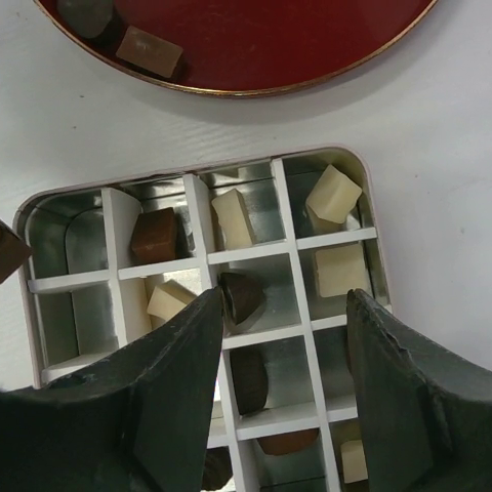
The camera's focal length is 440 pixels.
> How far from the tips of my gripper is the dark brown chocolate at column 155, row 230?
4.8 in
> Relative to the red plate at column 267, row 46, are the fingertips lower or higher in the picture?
lower
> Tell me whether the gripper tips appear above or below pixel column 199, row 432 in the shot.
above
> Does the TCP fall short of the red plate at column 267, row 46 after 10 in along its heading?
no
